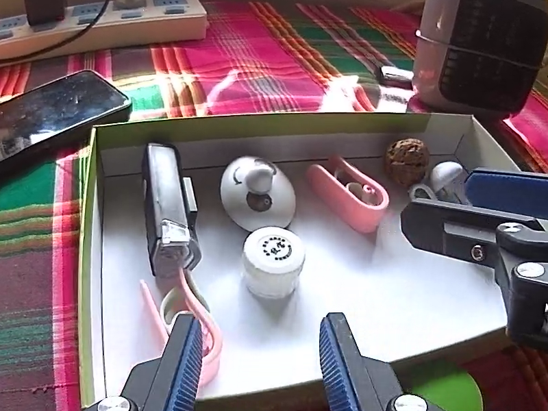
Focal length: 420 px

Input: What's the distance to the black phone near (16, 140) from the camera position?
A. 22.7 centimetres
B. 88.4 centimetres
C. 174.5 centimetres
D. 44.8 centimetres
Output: A
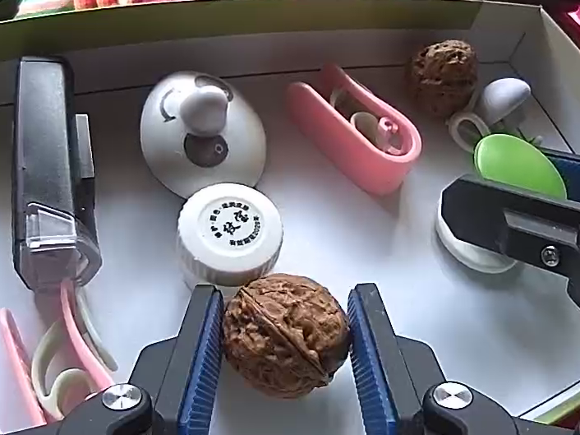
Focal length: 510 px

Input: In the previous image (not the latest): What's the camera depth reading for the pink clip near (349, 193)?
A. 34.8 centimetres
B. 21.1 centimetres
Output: B
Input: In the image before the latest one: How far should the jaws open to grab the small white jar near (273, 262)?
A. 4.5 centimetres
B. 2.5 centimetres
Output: B
